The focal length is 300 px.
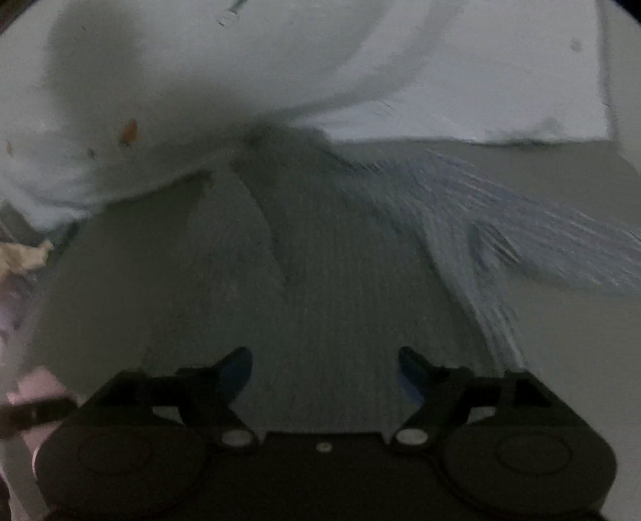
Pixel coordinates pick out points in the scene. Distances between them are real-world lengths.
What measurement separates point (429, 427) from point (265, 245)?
0.924ft

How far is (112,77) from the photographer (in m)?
0.313

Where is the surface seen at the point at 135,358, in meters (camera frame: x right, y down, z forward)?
(-0.195, 0.082, 0.251)

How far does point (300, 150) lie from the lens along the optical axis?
45.4 cm

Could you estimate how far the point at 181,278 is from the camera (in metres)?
0.315

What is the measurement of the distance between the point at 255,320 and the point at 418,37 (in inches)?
16.43

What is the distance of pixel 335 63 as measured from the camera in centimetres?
34.6

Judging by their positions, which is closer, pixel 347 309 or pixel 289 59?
pixel 347 309

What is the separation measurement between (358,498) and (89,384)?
0.344 metres

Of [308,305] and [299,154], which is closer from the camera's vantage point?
[308,305]

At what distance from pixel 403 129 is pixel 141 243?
454 millimetres

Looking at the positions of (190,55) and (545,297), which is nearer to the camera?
(545,297)

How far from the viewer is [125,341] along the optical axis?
0.270 metres

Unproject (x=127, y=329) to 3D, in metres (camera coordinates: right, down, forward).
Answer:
(-0.228, 0.058, 0.282)

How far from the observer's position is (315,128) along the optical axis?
448 mm

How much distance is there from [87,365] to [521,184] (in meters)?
0.584

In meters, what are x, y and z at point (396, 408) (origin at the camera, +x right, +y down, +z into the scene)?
(0.046, 0.086, 0.179)

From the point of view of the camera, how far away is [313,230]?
316 mm

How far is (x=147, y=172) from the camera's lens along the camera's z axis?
0.476m

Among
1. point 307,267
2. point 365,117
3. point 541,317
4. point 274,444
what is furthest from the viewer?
point 365,117

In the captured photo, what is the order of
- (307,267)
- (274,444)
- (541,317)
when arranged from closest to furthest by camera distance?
1. (274,444)
2. (541,317)
3. (307,267)

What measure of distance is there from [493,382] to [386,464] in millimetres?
47

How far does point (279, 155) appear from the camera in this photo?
0.450 m
